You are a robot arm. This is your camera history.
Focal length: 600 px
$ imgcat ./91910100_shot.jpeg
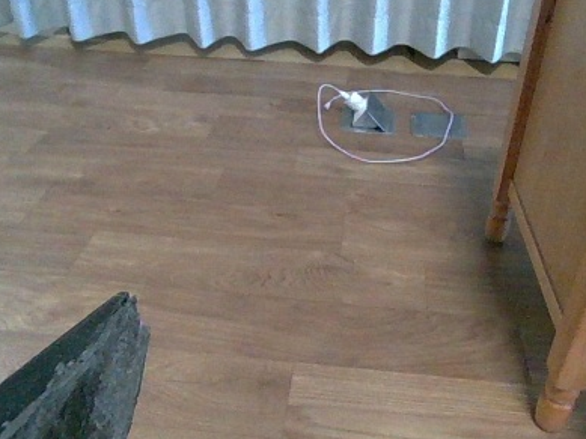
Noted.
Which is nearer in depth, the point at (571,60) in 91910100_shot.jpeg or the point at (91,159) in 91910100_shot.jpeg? The point at (571,60) in 91910100_shot.jpeg.
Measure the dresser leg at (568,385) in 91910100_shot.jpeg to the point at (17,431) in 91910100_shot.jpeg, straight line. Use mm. Approx. 679 millimetres.
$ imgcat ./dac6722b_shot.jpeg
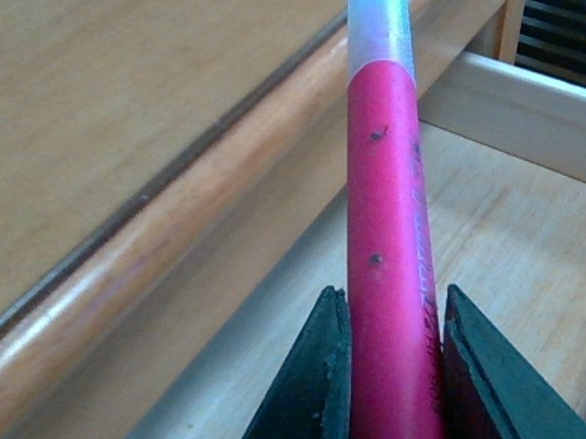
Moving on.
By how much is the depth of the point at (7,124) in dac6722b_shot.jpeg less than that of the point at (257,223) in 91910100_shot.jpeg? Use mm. 859 millimetres.
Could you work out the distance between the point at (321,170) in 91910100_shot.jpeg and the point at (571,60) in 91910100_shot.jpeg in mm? Approx. 612 millimetres.
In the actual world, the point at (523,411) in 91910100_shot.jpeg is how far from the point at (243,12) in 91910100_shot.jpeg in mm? Approx. 1278 millimetres.
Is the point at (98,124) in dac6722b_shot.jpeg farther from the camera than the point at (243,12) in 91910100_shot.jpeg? No.
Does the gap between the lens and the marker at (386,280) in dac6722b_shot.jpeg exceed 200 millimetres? No.
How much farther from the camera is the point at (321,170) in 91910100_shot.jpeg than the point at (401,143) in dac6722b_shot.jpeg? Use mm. 1089 millimetres.
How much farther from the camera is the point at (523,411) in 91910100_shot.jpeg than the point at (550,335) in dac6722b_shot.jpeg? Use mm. 394 millimetres.
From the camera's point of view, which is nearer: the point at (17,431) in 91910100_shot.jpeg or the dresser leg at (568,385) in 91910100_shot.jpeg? The point at (17,431) in 91910100_shot.jpeg.
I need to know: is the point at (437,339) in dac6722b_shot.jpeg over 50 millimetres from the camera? Yes.
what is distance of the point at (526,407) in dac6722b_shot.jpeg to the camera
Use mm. Approx. 68 millimetres.
